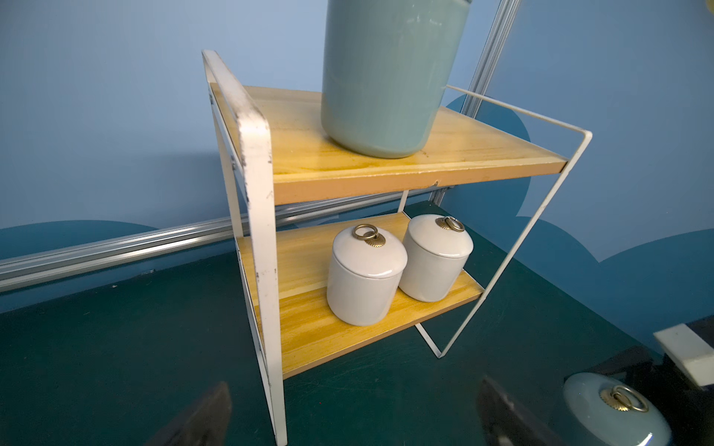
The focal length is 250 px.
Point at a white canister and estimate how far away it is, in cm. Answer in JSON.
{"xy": [368, 262], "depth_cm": 22.1}
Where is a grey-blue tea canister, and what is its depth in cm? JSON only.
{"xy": [390, 41], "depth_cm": 11.5}
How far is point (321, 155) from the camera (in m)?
0.141
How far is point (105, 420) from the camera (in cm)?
29.1
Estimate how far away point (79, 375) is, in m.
0.319
